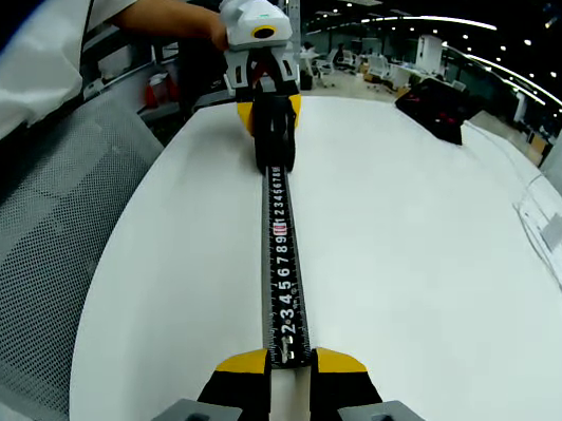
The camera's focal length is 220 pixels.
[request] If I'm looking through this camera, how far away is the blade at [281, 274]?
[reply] 0.15 m
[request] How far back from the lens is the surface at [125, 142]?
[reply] 0.29 m
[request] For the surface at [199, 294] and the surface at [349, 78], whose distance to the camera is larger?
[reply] the surface at [349, 78]
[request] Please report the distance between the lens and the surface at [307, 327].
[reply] 0.12 m
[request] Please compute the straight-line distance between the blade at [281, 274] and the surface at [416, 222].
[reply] 0.15 m
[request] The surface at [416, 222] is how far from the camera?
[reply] 0.20 m
